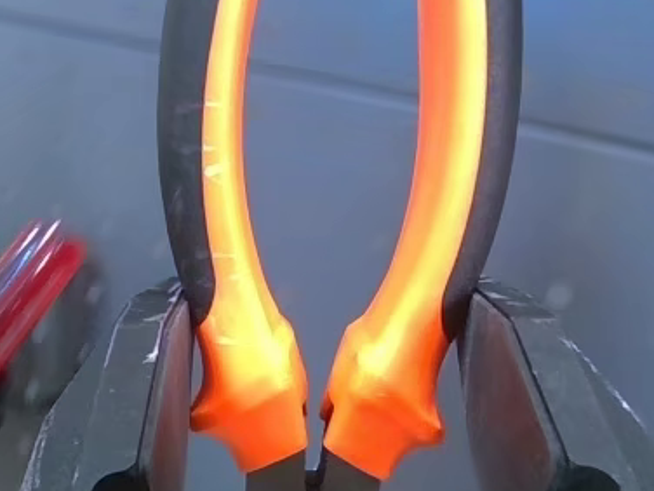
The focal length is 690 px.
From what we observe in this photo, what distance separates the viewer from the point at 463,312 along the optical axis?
0.13m

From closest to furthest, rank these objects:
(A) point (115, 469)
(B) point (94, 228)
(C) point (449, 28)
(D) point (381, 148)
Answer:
(A) point (115, 469) < (C) point (449, 28) < (D) point (381, 148) < (B) point (94, 228)

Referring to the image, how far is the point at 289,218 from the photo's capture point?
0.20 meters

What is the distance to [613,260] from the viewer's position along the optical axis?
167 mm

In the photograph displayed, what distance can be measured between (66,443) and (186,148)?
52mm

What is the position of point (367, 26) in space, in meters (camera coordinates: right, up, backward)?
(0.011, 0.061, -0.193)

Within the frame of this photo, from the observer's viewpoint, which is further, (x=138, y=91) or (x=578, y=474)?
(x=138, y=91)

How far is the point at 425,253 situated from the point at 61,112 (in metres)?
0.17

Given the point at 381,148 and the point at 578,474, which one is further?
the point at 381,148

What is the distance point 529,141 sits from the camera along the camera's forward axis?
0.17 metres

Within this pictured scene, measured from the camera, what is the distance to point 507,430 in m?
0.11

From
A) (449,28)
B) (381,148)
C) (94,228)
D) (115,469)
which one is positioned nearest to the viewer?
(115,469)

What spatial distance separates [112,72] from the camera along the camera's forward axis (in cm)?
22.6

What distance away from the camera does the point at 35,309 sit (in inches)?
8.61

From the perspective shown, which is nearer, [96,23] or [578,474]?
[578,474]

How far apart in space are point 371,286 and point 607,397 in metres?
0.10

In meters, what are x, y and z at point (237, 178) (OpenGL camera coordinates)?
(-0.016, 0.012, -0.120)

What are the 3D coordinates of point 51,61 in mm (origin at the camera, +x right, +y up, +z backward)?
(-97, 65, -237)

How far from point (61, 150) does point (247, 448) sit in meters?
0.16

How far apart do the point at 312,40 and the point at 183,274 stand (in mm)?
103

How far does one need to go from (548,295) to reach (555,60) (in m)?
0.06

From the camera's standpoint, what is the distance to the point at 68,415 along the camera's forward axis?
0.306 feet

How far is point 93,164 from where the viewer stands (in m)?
0.23
